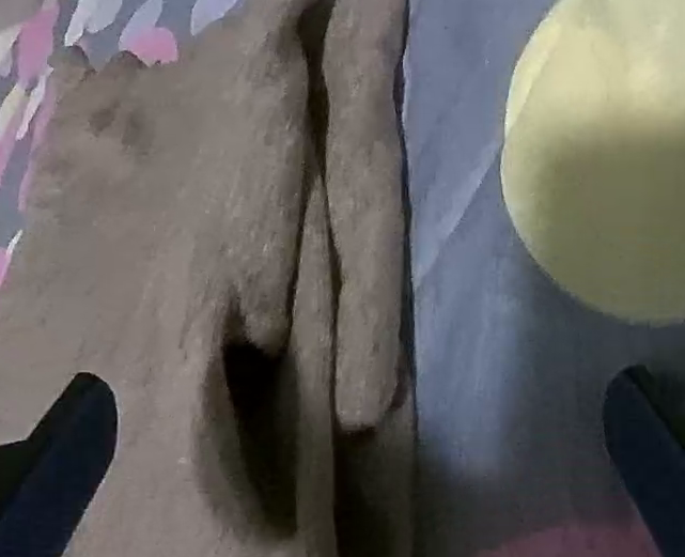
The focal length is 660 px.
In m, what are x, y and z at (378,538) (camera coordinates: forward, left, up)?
(0.152, -0.008, -0.064)

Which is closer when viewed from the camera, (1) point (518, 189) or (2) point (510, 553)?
(2) point (510, 553)

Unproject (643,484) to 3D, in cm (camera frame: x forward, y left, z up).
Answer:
(9.5, -4.8, -3.5)

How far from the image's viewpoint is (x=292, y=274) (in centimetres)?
19.0

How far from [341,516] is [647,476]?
0.087 metres

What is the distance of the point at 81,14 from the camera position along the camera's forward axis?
2.020ft

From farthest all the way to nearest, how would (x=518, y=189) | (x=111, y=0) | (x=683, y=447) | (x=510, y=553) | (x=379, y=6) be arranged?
(x=111, y=0)
(x=379, y=6)
(x=518, y=189)
(x=510, y=553)
(x=683, y=447)

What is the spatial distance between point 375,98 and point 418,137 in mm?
23

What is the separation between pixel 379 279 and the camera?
0.587 feet

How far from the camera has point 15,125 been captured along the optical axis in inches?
27.42

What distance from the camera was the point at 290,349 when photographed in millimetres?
181

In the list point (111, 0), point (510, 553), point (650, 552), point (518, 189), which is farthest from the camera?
point (111, 0)

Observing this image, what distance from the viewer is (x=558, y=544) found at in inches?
4.84

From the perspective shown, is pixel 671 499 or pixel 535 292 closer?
pixel 671 499

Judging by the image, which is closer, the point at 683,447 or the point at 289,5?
the point at 683,447

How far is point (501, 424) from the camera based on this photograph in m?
0.143

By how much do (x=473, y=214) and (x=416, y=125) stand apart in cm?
4.3

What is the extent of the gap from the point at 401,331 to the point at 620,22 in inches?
3.97

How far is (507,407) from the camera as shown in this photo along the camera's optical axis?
143 millimetres

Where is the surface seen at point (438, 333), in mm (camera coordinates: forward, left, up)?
(165, -24, -14)

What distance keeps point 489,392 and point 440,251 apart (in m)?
0.043

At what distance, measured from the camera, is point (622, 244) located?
135 mm

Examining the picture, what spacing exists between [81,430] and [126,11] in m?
0.487
